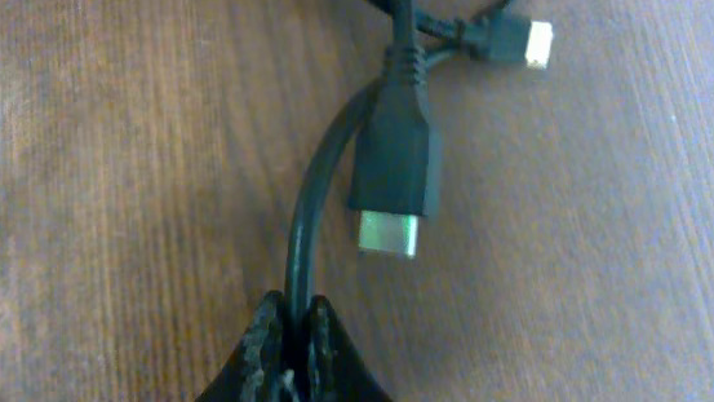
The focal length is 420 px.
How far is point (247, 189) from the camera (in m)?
0.11
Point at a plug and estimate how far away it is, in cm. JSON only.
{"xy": [398, 158], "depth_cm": 10.3}
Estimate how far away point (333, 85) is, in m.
0.12
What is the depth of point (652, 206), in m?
0.17
